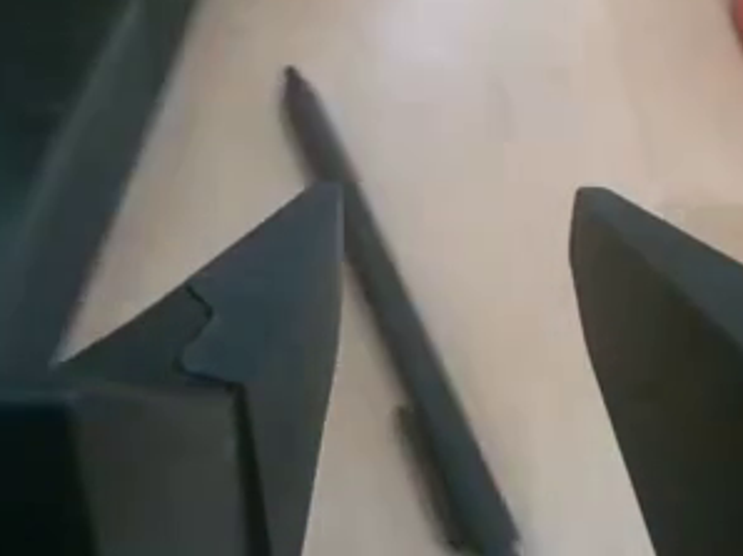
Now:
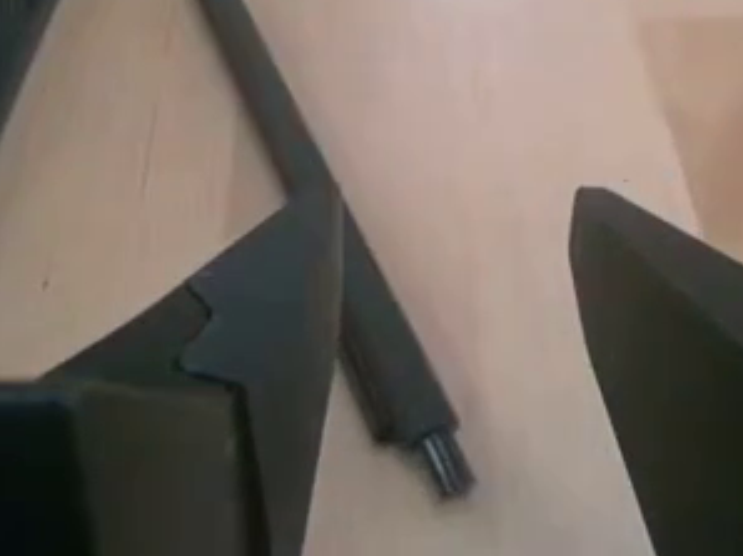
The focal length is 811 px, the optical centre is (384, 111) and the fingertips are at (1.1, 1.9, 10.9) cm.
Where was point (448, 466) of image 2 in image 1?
out of view
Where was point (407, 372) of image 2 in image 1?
[477, 489]
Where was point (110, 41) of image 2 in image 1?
[214, 150]
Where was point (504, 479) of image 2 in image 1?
out of view
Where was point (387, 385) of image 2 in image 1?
[460, 499]
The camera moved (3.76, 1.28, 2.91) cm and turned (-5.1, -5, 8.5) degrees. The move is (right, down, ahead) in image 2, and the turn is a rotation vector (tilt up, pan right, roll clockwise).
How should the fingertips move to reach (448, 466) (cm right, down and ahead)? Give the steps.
Same point in image 1: out of view, so can't triangulate
Depth by eye: about 11.9 cm
Right of the camera = (x - centre x) * depth / focal length = (448 - 384) * 11.9 / 811 = 0.9 cm
Down from the camera = (y - centre y) * depth / focal length = (466 - 111) * 11.9 / 811 = 5.2 cm
From the fingertips = (right, down, depth) - fingertips = (0.9, 5.2, 11.9) - (1.1, 1.9, 10.9) = (-0.2, 3.3, 1.0) cm
Between the fingers? no
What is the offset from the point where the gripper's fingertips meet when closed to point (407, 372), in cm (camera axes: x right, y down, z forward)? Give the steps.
Same point in image 1: (477, 489)
Lens distortion: small
With the camera's turn undone = (477, 489) rotated by (5.1, 5, -8.5) degrees = (594, 388)
Disparity in x = 594 - 407 = 187 px
Pixels from centre = 594 - 384 = 210 px
Depth = (focal length * move right - pixels from centre * move ahead) / disparity = (811 * 3.76 - 210 * 2.91) / 187 = (3049.36 - 611.1) / 187 = 2438.26 / 187 = 13.0 cm
Right of the camera = (x - centre x) * depth / focal length = (407 - 384) * 13.0 / 811 = 0.4 cm
Down from the camera = (y - centre y) * depth / focal length = (372 - 111) * 13.0 / 811 = 4.2 cm
From the fingertips = (right, down, depth) - fingertips = (0.4, 4.2, 13.0) - (1.1, 1.9, 10.9) = (-0.7, 2.3, 2.1) cm
Between the fingers? no
